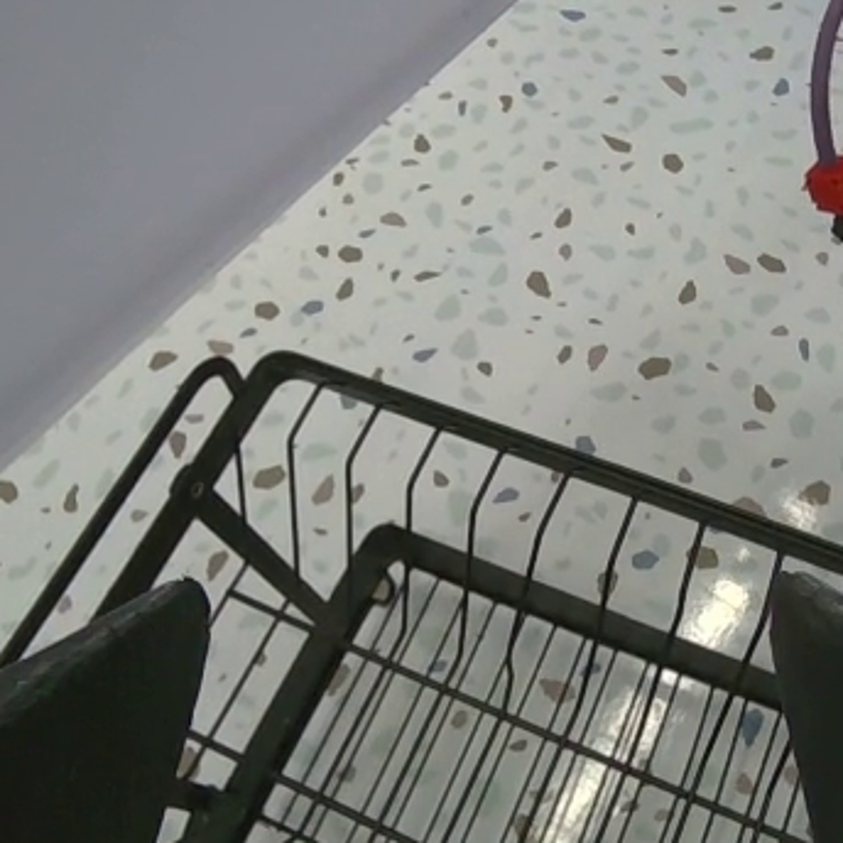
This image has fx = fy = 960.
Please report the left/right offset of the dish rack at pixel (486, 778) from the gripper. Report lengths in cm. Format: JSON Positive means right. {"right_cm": -2.1}
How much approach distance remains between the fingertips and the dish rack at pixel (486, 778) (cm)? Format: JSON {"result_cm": 11.8}
